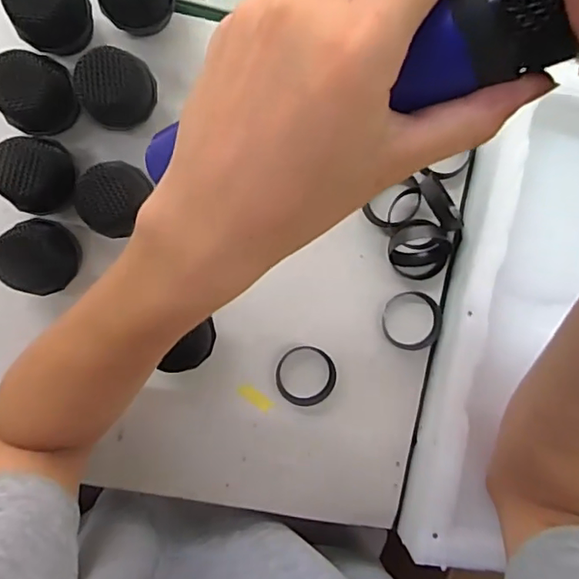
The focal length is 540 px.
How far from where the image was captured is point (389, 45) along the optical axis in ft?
0.51

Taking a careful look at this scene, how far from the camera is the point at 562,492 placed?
1.015 ft

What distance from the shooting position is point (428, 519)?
1.256ft

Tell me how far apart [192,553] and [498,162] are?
37.3 centimetres

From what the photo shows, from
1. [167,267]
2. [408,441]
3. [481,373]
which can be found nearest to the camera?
[167,267]

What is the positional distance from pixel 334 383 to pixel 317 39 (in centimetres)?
29.4

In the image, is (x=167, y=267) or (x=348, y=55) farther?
(x=167, y=267)

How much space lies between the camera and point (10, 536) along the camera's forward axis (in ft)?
0.85

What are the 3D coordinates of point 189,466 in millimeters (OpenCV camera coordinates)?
(-75, 134, 408)

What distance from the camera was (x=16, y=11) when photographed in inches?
12.69

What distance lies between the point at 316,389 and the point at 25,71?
281mm

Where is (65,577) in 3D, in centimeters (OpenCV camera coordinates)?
(-11.7, 15.1, 28.3)

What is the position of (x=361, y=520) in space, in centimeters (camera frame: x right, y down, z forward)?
(5.6, 18.0, 42.0)

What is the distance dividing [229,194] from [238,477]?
0.29 m

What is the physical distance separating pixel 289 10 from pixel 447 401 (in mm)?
292

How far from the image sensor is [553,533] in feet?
1.04

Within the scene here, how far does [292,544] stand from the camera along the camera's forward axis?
0.39 meters

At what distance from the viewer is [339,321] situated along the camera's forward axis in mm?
409

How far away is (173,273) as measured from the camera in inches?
7.82

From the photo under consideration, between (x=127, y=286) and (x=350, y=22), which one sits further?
(x=127, y=286)

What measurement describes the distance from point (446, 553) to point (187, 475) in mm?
194

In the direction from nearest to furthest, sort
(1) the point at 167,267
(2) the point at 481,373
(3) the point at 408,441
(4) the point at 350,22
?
1. (4) the point at 350,22
2. (1) the point at 167,267
3. (2) the point at 481,373
4. (3) the point at 408,441
